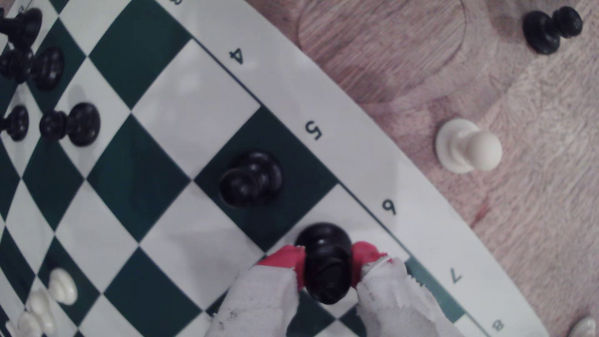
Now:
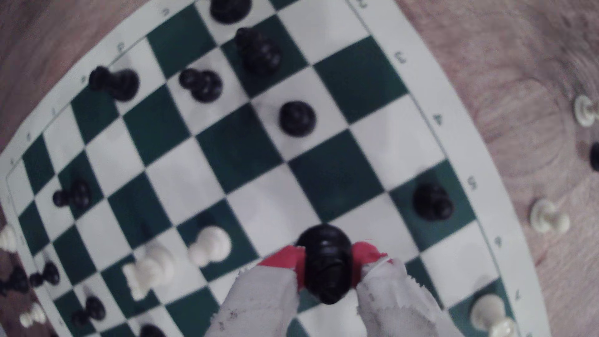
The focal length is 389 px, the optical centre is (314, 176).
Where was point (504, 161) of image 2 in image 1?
[363, 79]
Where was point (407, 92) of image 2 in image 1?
[191, 37]
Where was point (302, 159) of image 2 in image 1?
[100, 166]
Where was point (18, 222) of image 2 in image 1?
out of view
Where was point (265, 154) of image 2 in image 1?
[71, 172]
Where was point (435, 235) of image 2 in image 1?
[281, 218]
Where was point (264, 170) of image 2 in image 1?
[74, 190]
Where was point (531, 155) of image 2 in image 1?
[411, 57]
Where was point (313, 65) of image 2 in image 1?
[90, 55]
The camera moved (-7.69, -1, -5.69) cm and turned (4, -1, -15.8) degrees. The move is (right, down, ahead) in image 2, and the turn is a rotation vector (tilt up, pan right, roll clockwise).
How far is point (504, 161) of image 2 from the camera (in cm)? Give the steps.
Same point in image 1: (363, 79)
Lens distortion: too large to triangulate
Estimated depth ≈ 18.7 cm
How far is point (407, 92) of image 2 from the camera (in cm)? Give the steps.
Same point in image 1: (191, 37)
Lens distortion: too large to triangulate
Estimated depth ≈ 19.0 cm
